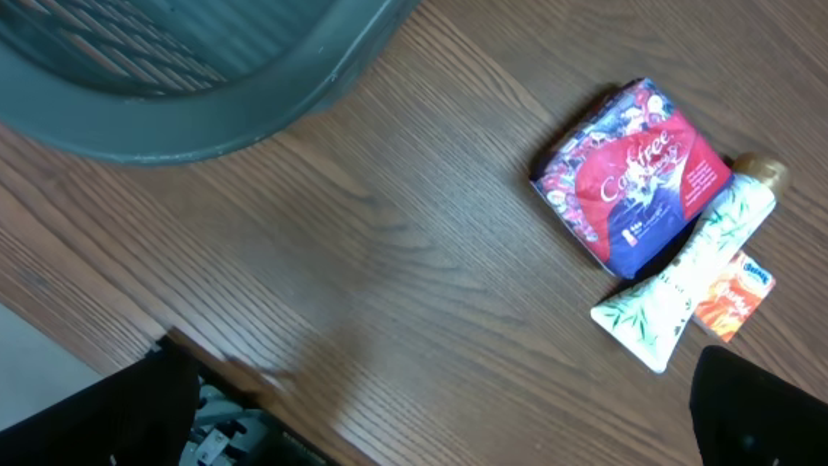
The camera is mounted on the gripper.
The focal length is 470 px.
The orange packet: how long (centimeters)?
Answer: 7.5 cm.
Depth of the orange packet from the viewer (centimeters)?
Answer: 42.5 cm.
